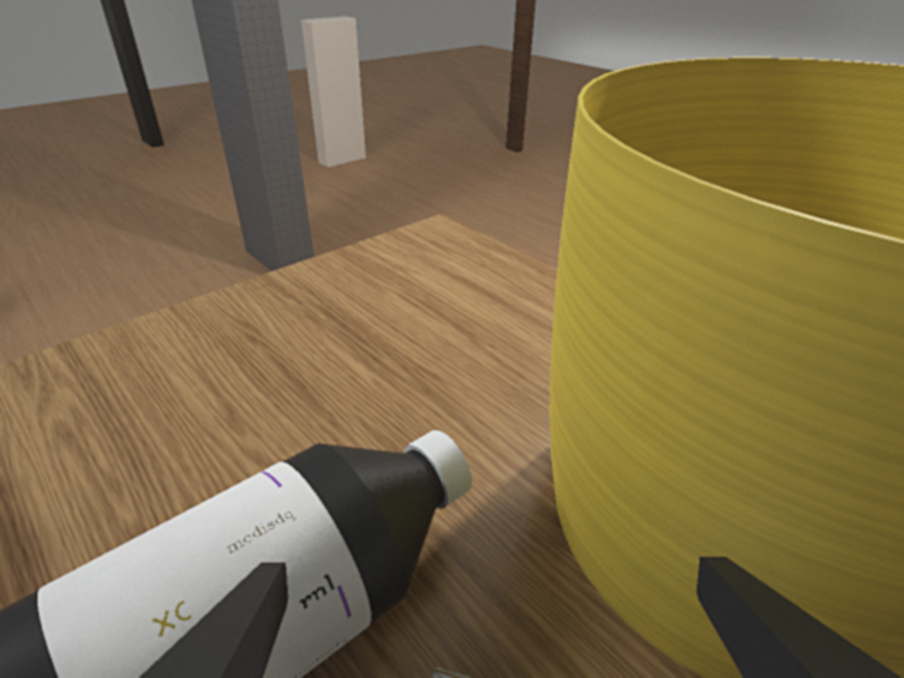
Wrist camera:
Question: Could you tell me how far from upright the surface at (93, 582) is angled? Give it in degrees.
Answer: 76 deg

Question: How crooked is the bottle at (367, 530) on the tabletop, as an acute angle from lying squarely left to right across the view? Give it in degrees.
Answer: 40 deg

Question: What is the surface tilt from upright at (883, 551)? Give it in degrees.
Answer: 2 deg

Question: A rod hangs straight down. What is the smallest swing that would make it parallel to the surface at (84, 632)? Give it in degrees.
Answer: 79 deg

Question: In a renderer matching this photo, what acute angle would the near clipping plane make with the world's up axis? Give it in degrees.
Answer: 36 deg

